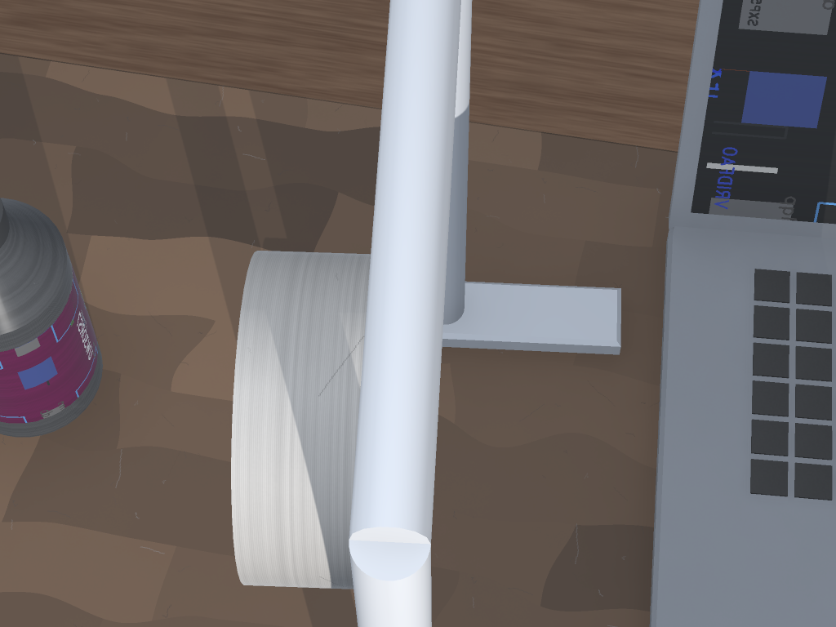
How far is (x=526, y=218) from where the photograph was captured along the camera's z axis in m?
0.932

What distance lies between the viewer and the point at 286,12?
5.858ft

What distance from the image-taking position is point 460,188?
79.2 cm

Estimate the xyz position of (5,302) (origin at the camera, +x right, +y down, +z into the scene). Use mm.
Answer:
(-165, -4, 791)

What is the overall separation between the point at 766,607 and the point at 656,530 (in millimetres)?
56

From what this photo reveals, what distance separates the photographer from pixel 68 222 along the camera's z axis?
3.062ft

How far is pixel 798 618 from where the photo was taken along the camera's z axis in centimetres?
82.6

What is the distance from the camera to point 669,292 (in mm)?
900

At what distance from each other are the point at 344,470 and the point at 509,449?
355mm

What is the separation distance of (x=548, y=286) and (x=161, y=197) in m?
0.190

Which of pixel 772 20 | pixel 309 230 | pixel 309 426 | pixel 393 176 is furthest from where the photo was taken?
pixel 309 230

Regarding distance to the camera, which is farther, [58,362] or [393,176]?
[58,362]

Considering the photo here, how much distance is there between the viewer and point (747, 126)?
0.872 metres

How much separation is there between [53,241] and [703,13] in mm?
288

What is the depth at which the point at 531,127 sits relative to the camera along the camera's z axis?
172.5 centimetres

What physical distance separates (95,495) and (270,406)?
1.183 feet

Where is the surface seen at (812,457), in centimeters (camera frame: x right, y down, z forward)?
(17.2, 6.3, 85.9)

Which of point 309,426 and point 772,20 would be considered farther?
point 772,20

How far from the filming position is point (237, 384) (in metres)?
0.528

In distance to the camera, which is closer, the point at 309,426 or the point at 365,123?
the point at 309,426

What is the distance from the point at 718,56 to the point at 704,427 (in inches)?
6.36

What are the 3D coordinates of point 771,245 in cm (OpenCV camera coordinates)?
(16.3, -3.1, 91.0)

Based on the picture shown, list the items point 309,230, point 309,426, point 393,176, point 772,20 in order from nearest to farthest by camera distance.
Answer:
point 393,176 < point 309,426 < point 772,20 < point 309,230
